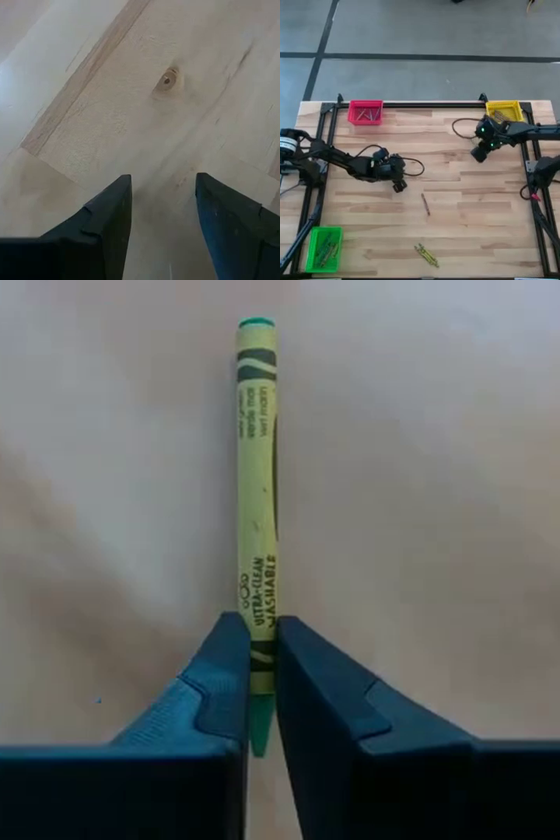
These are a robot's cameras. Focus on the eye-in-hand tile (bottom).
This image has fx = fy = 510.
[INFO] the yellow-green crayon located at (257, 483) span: 9.4 cm
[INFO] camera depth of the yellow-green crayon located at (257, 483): 10.4 cm
